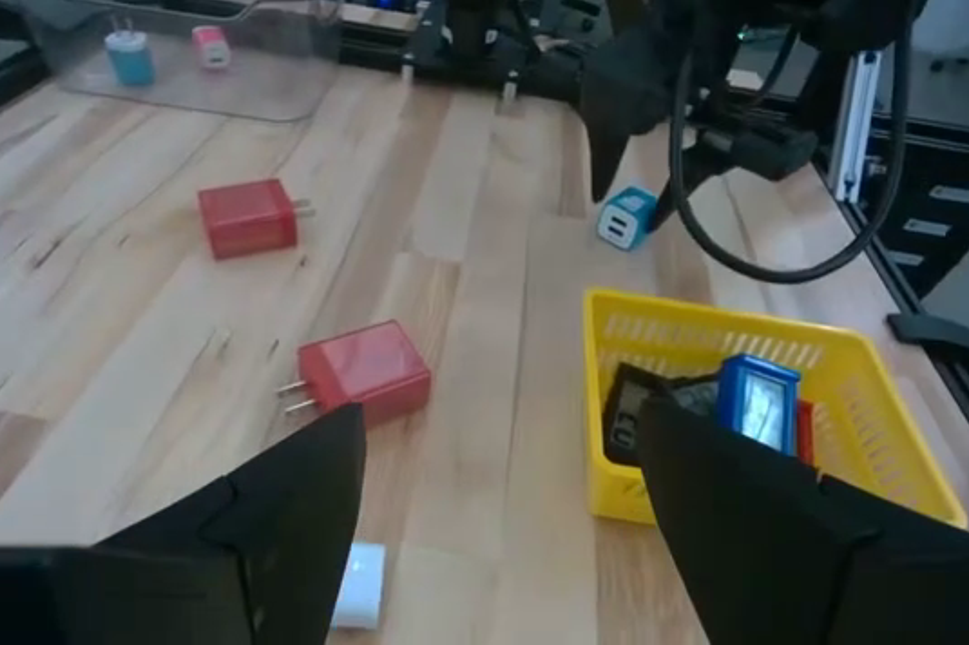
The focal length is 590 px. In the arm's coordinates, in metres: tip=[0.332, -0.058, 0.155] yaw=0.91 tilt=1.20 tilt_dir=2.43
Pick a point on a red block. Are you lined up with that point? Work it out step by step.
Red block: pixel (249, 209)
Where the gripper would land if lowered vertically: below the image
Error right in the image ≈ -0.131 m
Error up in the image ≈ 0.267 m
Image right, in the arm's axes = (cos(yaw), sin(yaw)) = (cos(0.91), sin(0.91)) = (0.614, 0.790)
Image up, in the arm's axes = (-sin(yaw), cos(yaw)) = (-0.790, 0.614)
Move = error right × image right + error up × image up = -0.131 × (0.614, 0.790) + 0.267 × (-0.790, 0.614) = (-0.291, 0.060) m
Goal = tip + move = (0.332, -0.058) + (-0.291, 0.060) = (0.041, 0.002) m
Length of the move = √((-0.291)² + 0.060²) = 0.297 m
Lined up (within 0.02 m)? 0.297 ≥ 0.02, so no
